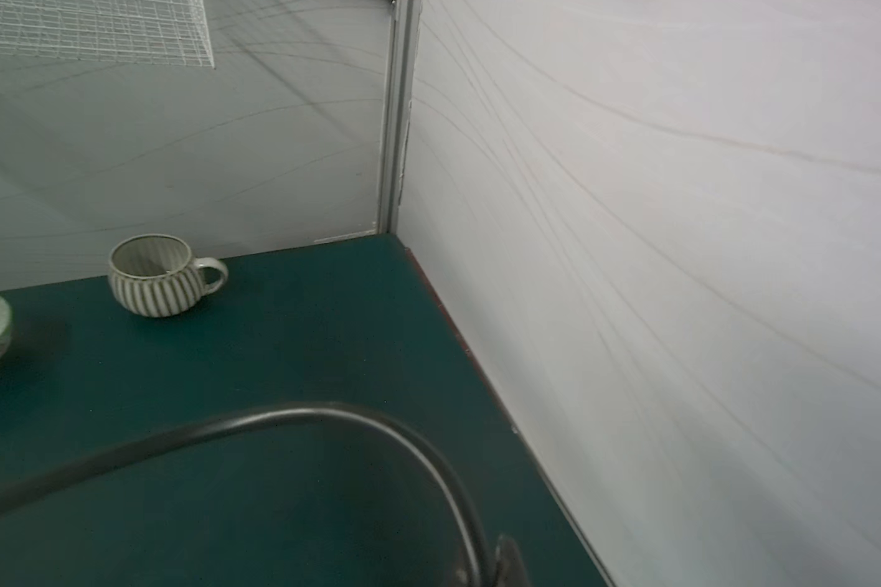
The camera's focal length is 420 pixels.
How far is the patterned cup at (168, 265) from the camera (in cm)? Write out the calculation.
Real span ≈ 10.9 cm
Edges: (168, 235), (168, 315)
Span in pixels = 315 - 235 = 80 px
Distance = focal length * real span / span in pixels = 420 * 10.9 / 80 = 57.2 cm
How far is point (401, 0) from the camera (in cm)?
60.0
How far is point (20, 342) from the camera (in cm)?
52.3
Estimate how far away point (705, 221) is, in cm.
35.3
